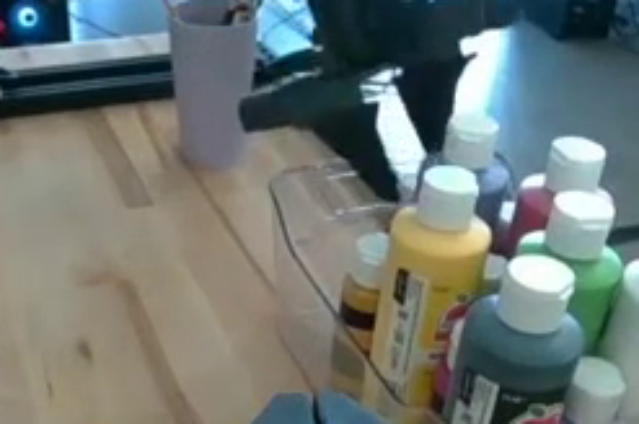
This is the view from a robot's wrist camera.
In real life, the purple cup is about 14.1 centimetres long.
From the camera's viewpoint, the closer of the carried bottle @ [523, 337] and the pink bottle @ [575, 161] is the carried bottle.
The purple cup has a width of 6.6 centimetres.
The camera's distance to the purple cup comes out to 68.5 centimetres.
